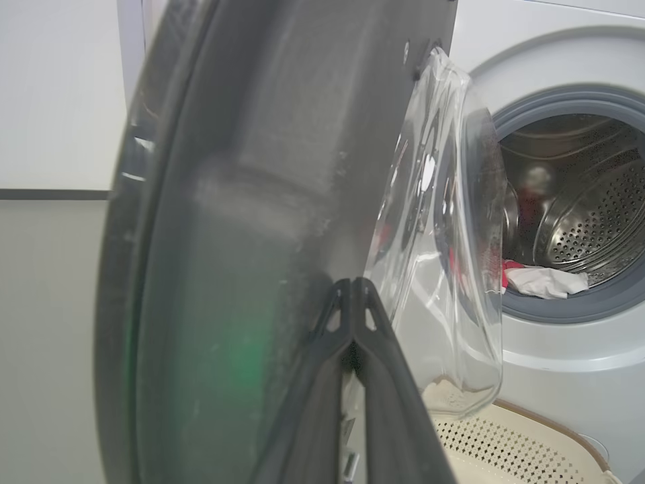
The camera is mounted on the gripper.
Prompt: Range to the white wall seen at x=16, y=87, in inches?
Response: Approx. 46.9 in

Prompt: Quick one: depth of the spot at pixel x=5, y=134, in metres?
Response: Approx. 1.247 m

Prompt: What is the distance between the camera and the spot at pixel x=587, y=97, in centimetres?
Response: Approx. 36.2 cm

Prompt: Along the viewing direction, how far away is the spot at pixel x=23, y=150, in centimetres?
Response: Approx. 128.8 cm

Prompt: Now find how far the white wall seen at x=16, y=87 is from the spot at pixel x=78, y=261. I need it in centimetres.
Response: Approx. 74.0 cm

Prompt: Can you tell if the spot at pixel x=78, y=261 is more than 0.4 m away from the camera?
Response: Yes

